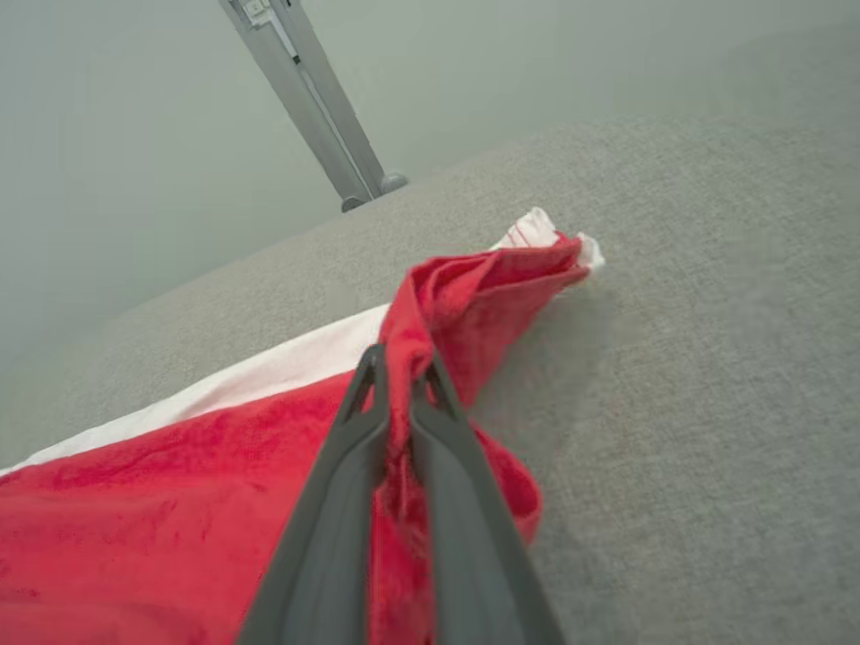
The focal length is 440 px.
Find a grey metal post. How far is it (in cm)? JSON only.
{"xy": [313, 86], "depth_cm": 54.3}
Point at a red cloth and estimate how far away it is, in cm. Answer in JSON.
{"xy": [107, 547], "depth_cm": 17.7}
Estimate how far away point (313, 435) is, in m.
0.177
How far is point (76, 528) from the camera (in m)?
0.187
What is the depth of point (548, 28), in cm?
49.8
